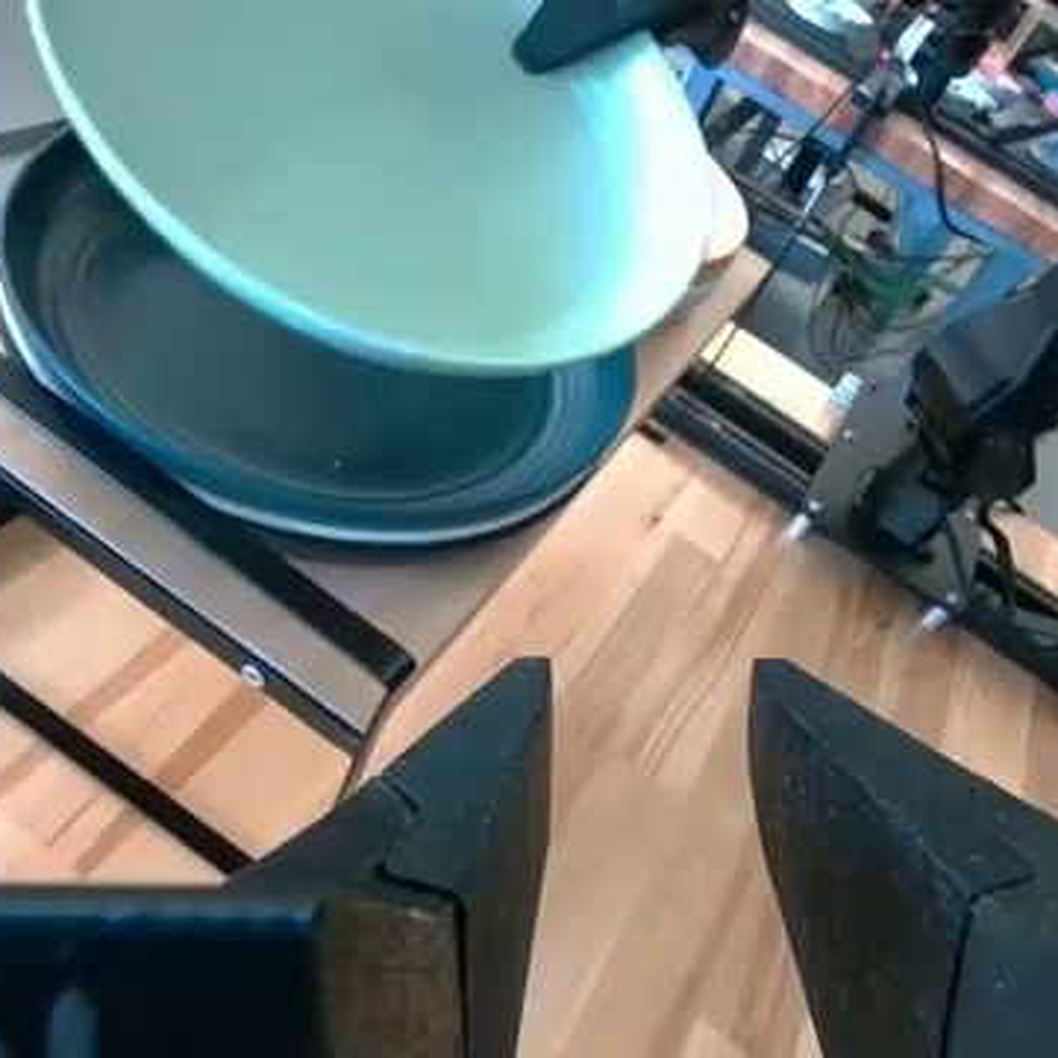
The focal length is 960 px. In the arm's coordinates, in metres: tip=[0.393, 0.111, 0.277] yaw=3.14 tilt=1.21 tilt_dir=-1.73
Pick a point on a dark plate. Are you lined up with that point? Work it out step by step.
Dark plate: pixel (339, 445)
Going straight down, the gripper lands: below the image
Error right in the image ≈ -0.044 m
Error up in the image ≈ 0.162 m
Image right, in the arm's axes = (cos(yaw), sin(yaw)) = (cos(3.14), sin(3.14)) = (-1.000, 0.002)
Image up, in the arm's axes = (-sin(yaw), cos(yaw)) = (-0.002, -1.000)
Move = error right × image right + error up × image up = -0.044 × (-1.000, 0.002) + 0.162 × (-0.002, -1.000) = (0.044, -0.162) m
New position = tip + move = (0.393, 0.111) + (0.044, -0.162) = (0.437, -0.051) m
Distance to move = √(0.044² + (-0.162)²) = 0.168 m
Lined up (within 0.02 m)? 0.168 ≥ 0.02, so no
